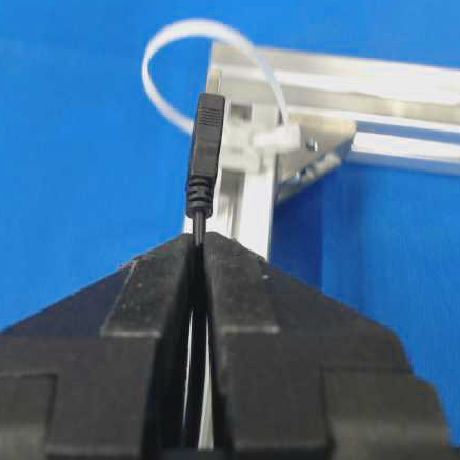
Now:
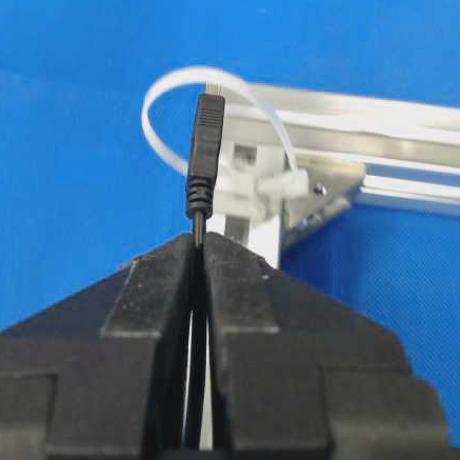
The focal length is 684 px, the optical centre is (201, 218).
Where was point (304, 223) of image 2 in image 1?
[297, 177]
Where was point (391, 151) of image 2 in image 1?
[382, 109]
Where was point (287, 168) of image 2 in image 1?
[281, 124]
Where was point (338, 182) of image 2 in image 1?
[329, 139]
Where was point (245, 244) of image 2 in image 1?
[240, 196]
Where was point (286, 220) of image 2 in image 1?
[280, 173]
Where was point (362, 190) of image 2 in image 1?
[353, 147]
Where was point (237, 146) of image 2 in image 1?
[233, 105]
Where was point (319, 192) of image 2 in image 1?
[311, 147]
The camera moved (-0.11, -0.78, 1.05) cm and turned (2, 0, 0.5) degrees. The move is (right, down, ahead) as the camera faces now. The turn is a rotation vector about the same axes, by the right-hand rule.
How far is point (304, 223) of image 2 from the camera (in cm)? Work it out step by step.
In image 1: (297, 177)
Lens distortion: small
Without the rotation = (297, 177) rotated by (-2, 0, -0.5) degrees = (297, 200)
Parallax in y = 200 - 223 = -23 px
Pixels from centre = 200 - 218 = -18 px
Depth = (focal length · move down - pixels from centre · move ahead) / parallax = (684 · (-0.78) - (-18) · 1.05) / (-23) = (-533.52 - (-18.9)) / (-23) = -514.62 / (-23) = 22.4 cm
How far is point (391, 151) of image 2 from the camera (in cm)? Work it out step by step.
In image 1: (382, 109)
Lens distortion: small
Without the rotation = (382, 109) rotated by (-2, 0, -0.5) degrees = (380, 132)
Parallax in y = 132 - 151 = -19 px
Pixels from centre = 132 - 218 = -86 px
Depth = (focal length · move down - pixels from centre · move ahead) / parallax = (684 · (-0.78) - (-86) · 1.05) / (-19) = (-533.52 - (-90.3)) / (-19) = -443.22 / (-19) = 23.3 cm
